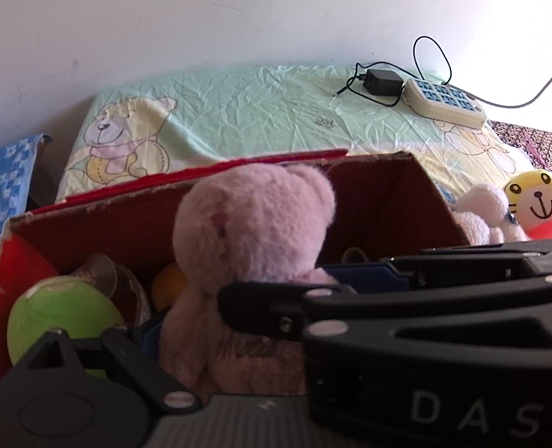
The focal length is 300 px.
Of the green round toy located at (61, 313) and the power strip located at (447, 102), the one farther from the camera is the power strip.
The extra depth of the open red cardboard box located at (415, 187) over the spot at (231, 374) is 10.1 centimetres.
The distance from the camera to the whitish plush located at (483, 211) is 27.2 centimetres.
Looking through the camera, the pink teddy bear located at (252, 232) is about 9.8 centimetres away.
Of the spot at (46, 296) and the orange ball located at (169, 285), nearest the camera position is the spot at (46, 296).
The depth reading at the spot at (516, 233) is 25.2 centimetres.
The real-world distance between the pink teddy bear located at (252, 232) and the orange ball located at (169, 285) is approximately 13.9 centimetres.
